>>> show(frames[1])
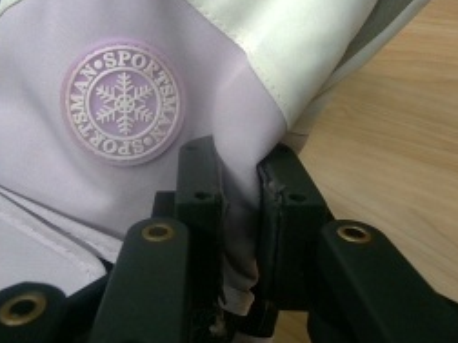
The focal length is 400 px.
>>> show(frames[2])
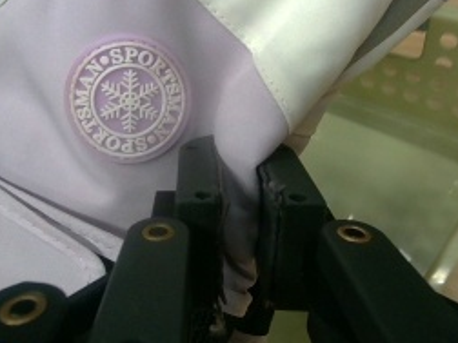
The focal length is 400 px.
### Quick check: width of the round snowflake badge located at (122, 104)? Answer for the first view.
It's about 0.030 metres across.

